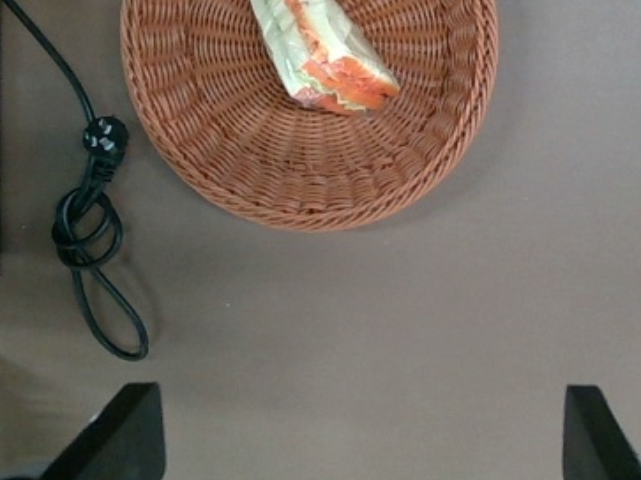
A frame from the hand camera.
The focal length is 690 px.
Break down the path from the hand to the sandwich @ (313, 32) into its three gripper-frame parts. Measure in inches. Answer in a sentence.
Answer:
From the current fingertip position, the sandwich @ (313, 32) is reached by moving 2.3 inches to the left, 3.9 inches up and 12.7 inches forward.
